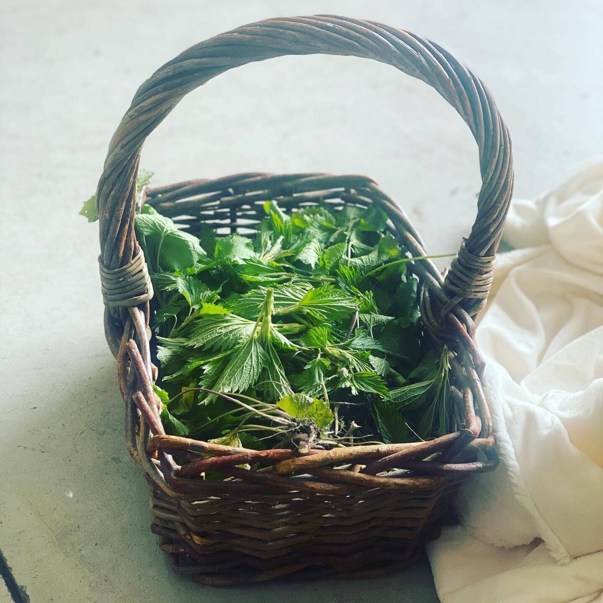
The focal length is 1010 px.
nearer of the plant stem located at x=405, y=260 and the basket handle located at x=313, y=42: basket handle
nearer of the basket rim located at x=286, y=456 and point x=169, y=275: basket rim located at x=286, y=456
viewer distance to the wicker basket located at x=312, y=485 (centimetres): 60
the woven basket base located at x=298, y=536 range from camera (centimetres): 65
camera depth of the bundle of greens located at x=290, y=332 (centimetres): 69
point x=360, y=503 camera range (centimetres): 63
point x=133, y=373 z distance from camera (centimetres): 63
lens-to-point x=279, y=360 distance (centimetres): 67
